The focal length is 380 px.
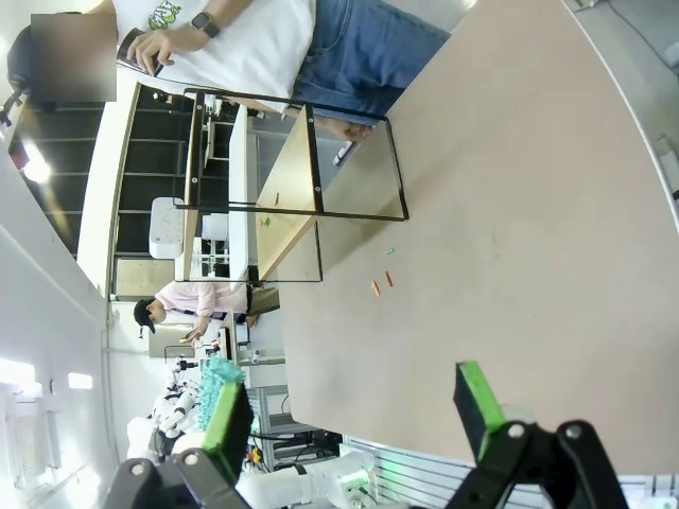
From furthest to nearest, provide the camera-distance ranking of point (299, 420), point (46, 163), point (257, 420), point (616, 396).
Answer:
point (46, 163)
point (257, 420)
point (299, 420)
point (616, 396)

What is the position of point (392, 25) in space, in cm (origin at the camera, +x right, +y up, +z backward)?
(11.6, 52.4, -72.9)

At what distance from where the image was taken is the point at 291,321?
1.200 m

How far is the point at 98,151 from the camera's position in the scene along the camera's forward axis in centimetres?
543.4

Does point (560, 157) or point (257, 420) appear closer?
point (560, 157)

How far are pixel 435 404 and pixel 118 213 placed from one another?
6558 mm

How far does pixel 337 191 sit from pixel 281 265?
1.643ft

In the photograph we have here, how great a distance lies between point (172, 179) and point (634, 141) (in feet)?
22.760

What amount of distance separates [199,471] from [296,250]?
41.75 inches

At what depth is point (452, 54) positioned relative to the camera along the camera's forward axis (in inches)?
19.33

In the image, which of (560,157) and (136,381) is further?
(136,381)

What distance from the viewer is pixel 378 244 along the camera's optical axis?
2.308 feet

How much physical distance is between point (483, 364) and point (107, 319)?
6.452 metres

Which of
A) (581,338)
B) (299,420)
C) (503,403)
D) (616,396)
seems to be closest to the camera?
(616,396)

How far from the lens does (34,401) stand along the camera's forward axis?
2352 millimetres

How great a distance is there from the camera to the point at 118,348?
5392 mm

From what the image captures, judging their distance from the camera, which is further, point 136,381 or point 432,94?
point 136,381

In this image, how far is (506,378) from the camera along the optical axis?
0.412 metres

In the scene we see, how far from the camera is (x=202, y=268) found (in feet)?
17.174

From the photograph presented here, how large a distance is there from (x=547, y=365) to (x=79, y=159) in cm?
695.4

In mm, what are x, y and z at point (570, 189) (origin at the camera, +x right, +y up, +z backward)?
(235, 74, -335)

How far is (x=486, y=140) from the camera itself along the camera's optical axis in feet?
1.459

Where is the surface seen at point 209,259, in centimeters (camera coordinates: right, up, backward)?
(-187.6, 4.1, -527.8)
